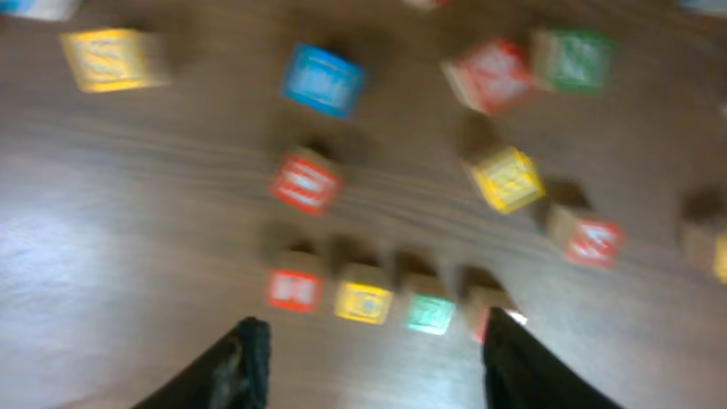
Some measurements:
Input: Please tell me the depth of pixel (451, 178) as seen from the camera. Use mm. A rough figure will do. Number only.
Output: 263
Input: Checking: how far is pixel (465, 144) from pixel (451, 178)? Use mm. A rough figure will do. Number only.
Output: 26
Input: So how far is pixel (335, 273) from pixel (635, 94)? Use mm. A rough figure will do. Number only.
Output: 244
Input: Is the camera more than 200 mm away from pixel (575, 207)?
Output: Yes
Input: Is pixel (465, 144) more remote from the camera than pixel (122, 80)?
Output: Yes
